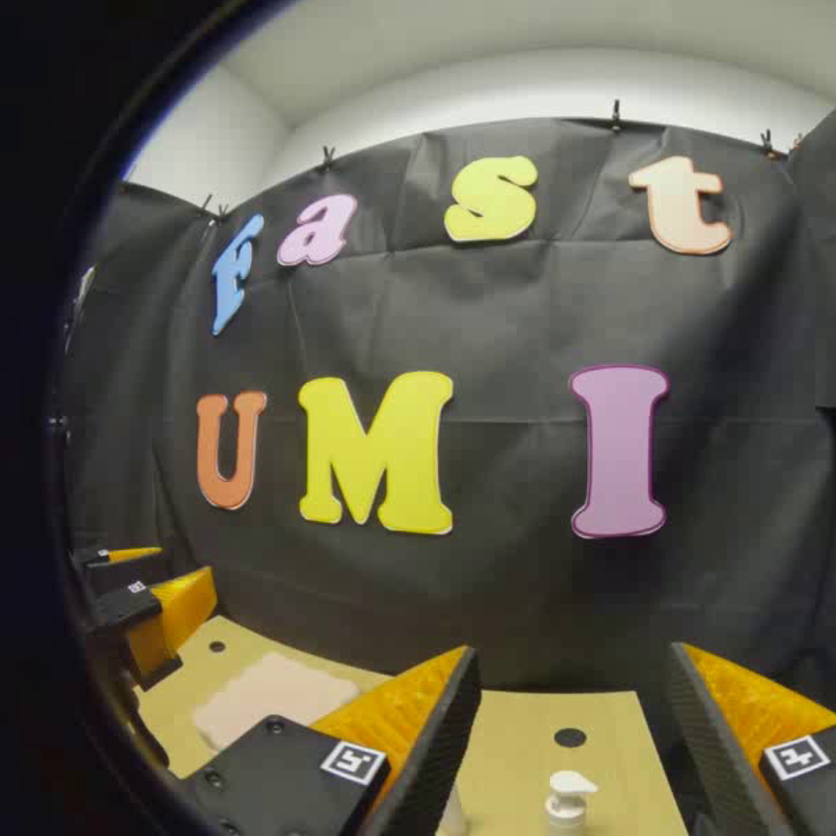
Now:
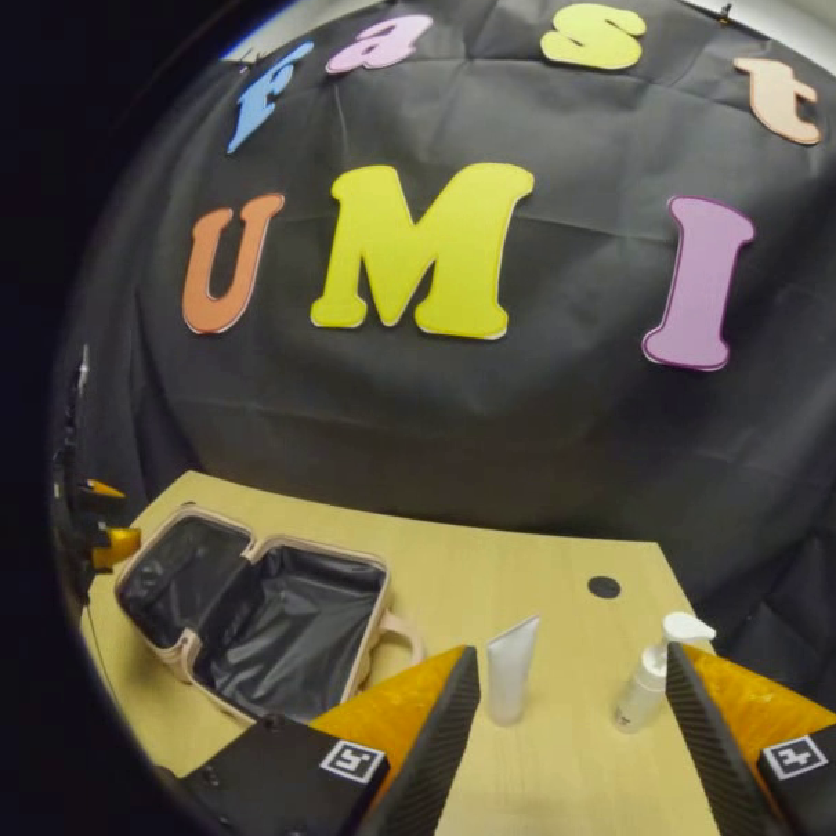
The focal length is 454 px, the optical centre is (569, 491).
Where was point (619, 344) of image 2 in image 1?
[550, 528]
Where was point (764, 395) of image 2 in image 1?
[720, 537]
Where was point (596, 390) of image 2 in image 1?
[545, 564]
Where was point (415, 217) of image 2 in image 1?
[365, 428]
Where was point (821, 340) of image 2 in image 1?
[769, 468]
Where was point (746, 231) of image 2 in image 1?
[658, 384]
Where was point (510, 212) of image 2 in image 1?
[438, 419]
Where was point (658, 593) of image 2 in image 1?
[623, 742]
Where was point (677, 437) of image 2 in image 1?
[635, 595]
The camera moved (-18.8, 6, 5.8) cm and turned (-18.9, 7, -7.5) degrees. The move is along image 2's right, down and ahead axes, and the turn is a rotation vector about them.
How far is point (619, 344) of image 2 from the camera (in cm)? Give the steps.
Same point in image 1: (550, 528)
Lens distortion: too large to triangulate
Estimated depth ~ 71.0 cm
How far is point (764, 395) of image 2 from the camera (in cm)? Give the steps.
Same point in image 1: (720, 537)
Lens distortion: too large to triangulate
Estimated depth ~ 79.3 cm
